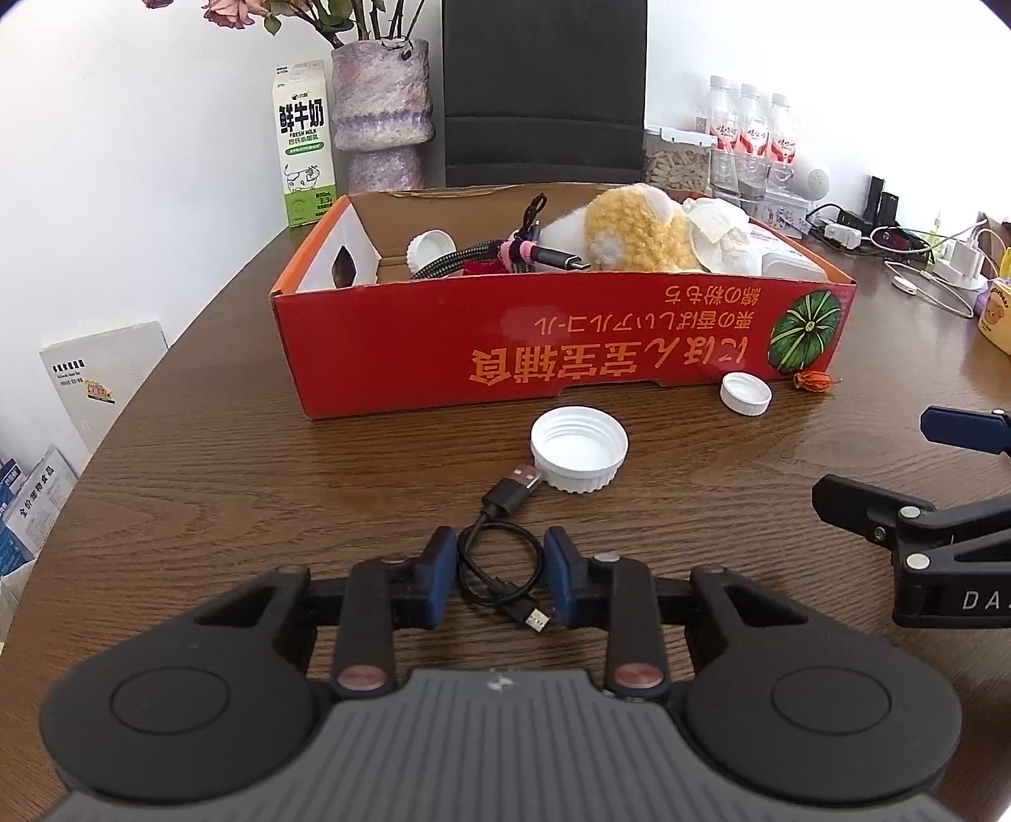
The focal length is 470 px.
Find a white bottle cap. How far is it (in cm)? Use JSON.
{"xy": [581, 446], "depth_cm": 20.2}
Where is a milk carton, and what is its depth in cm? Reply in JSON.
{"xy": [300, 112], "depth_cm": 47.3}
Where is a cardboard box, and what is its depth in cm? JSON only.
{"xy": [370, 341], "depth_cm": 20.7}
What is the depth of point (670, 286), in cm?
20.8
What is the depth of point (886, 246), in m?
0.622
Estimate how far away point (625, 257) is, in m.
0.236
